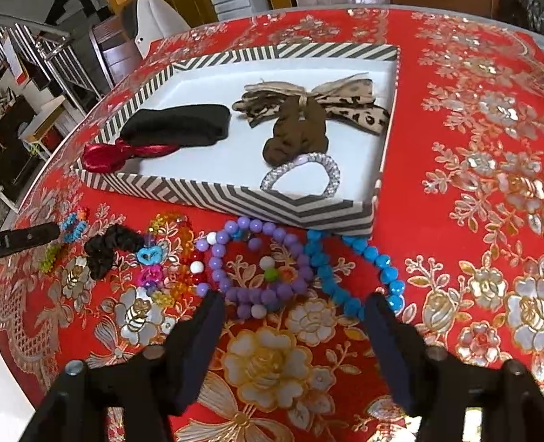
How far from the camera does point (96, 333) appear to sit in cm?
19.0

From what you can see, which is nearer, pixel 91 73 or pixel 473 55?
pixel 473 55

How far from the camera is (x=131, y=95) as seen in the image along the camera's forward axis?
45.1 centimetres

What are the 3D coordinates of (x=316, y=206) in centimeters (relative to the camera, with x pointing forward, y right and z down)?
(15.6, 2.5, -0.8)

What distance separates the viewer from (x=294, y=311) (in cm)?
16.3

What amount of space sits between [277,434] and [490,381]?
11.6cm

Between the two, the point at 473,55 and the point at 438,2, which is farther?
the point at 438,2

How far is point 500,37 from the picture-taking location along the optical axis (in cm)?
28.9

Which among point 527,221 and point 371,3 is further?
point 371,3

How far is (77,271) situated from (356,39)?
0.466 m

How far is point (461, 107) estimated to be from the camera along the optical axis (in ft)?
0.722

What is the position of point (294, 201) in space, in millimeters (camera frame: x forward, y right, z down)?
(159, 12, -11)

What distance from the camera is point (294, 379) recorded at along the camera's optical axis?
141 mm

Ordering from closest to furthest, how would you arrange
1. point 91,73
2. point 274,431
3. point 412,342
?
point 412,342 → point 274,431 → point 91,73

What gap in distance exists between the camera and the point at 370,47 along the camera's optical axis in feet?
0.848

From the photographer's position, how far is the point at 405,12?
1.251 feet

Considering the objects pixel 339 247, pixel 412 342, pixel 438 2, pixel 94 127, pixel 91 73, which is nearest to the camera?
pixel 412 342

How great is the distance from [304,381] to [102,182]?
0.262 metres

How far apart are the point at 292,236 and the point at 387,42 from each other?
0.338 metres

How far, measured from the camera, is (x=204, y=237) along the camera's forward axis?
0.685 ft

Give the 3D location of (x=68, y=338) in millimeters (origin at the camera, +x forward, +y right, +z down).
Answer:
(194, -188, 106)

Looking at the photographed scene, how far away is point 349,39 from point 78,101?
7.765ft

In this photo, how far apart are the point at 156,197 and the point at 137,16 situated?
102.9cm
